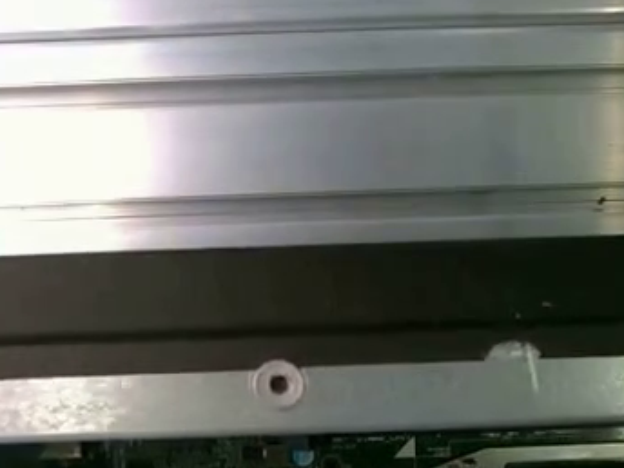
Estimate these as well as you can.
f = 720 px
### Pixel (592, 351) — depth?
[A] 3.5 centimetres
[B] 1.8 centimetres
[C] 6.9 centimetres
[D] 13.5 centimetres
[C] 6.9 centimetres

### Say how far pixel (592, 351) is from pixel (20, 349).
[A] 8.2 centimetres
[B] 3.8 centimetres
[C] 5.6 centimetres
[C] 5.6 centimetres

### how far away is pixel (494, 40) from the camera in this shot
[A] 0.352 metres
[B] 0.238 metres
[B] 0.238 metres

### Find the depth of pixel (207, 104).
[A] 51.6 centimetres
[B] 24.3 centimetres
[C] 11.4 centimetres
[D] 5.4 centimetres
[B] 24.3 centimetres

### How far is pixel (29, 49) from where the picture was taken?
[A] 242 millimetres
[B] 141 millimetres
[A] 242 millimetres

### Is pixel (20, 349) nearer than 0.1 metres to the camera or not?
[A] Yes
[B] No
[A] Yes

